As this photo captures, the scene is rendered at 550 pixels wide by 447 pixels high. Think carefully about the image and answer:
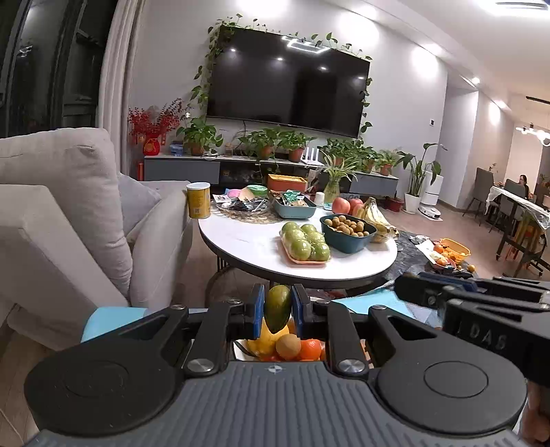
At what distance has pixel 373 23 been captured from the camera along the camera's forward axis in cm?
216.8

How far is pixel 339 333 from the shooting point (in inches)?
3.05

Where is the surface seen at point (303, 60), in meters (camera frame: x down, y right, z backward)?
(-1.721, 0.288, -2.186)

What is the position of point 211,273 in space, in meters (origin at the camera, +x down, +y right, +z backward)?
(0.234, -0.341, -1.359)

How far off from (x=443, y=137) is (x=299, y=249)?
411.1cm

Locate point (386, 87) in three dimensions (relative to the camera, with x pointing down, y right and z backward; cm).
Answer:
(-173.6, 135.1, -255.8)

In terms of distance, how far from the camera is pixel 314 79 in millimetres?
2301

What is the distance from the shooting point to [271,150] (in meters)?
2.37

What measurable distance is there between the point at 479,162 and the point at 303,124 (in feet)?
11.76

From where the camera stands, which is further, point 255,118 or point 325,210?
point 255,118

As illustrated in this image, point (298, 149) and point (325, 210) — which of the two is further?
point (298, 149)

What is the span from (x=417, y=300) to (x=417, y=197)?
347.1 cm

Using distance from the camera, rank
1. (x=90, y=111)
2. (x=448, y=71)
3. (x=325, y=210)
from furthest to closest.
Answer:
(x=448, y=71) → (x=90, y=111) → (x=325, y=210)

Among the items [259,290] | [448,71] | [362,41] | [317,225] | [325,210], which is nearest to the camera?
[259,290]

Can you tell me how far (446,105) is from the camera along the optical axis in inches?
124.41

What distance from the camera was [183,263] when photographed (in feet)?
3.31

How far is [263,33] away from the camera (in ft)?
6.46

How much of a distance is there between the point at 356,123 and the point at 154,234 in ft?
8.70

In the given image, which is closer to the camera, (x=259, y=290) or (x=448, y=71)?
(x=259, y=290)

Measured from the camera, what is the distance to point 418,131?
9.641ft

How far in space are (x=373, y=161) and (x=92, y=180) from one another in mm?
2848

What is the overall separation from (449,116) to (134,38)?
176.12 inches

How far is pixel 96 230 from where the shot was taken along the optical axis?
0.39 metres
